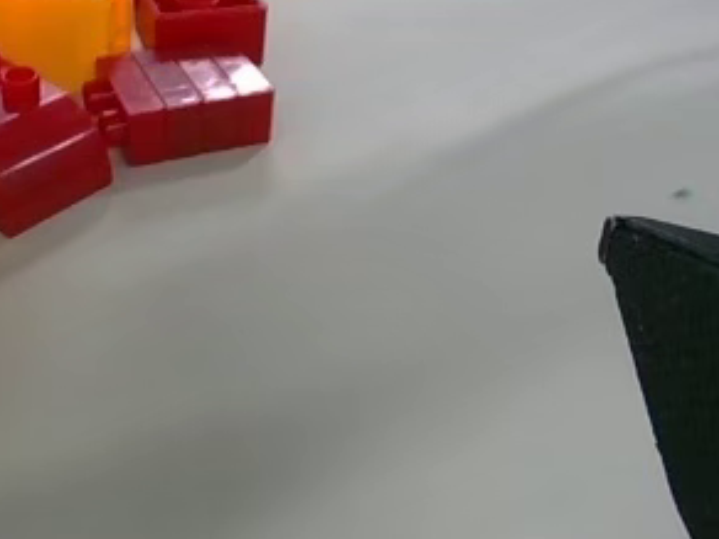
The point at (616, 92) is it farther from camera than the point at (358, 190)? True or false?
true
Distance from the point at (616, 92) to the point at (70, 43) in cm?
16.5 cm
Quick sanity check: the point at (424, 387) more than 10 cm out from the camera? True or false?
true
